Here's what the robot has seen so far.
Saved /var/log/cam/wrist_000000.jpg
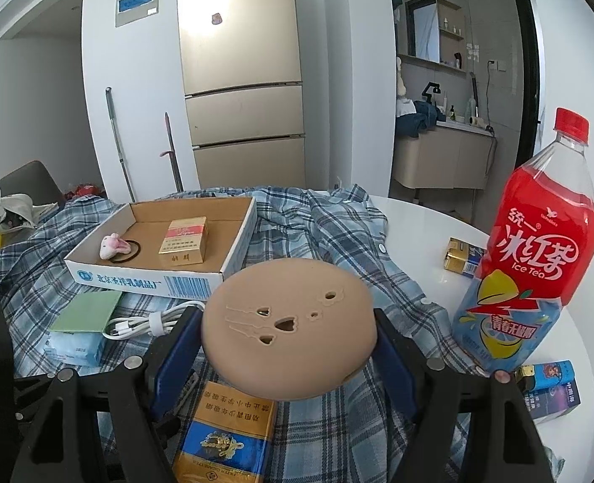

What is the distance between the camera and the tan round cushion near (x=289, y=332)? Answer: ~10 centimeters
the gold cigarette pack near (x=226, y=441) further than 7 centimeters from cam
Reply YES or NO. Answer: YES
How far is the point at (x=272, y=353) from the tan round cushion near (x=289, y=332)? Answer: ~1 centimeter
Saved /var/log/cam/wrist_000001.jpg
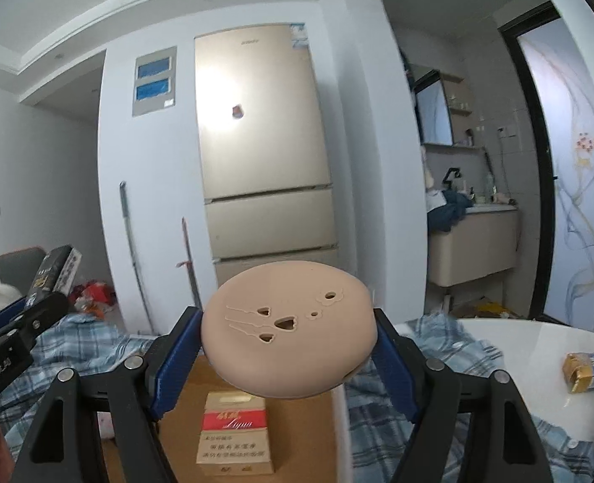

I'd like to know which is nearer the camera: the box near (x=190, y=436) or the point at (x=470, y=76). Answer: the box near (x=190, y=436)
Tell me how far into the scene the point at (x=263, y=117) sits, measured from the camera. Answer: ~96 centimeters
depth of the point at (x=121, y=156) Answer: ~138 centimeters
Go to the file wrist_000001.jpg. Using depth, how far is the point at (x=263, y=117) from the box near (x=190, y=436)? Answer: ~105 centimeters
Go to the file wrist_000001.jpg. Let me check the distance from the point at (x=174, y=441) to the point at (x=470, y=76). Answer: ~258 centimeters
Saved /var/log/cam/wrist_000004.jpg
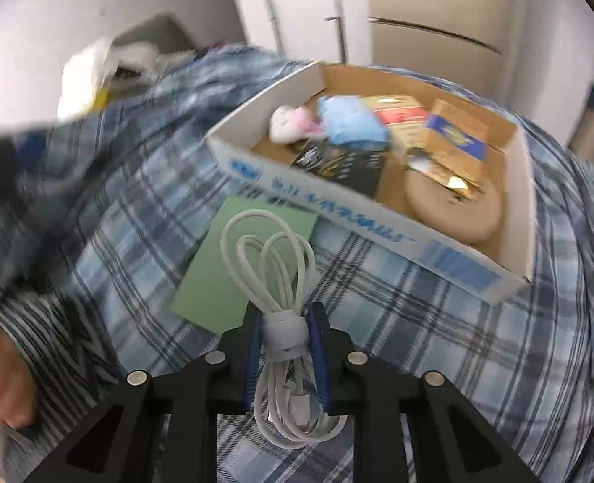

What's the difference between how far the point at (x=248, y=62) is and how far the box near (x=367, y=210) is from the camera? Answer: ~21 centimeters
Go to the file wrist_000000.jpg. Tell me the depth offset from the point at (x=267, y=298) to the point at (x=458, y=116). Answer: ~142 centimeters
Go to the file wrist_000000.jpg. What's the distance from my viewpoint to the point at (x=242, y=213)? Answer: ~39 centimeters
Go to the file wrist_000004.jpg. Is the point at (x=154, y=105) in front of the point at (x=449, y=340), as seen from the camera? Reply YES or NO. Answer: NO
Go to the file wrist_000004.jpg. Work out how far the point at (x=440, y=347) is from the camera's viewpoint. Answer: ~12 centimeters
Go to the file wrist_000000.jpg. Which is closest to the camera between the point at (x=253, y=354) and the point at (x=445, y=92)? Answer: the point at (x=253, y=354)
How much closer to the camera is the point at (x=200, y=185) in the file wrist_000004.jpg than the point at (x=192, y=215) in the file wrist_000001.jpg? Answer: 127 centimeters
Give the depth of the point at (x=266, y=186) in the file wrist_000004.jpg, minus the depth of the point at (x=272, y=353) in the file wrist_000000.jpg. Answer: 10 centimeters
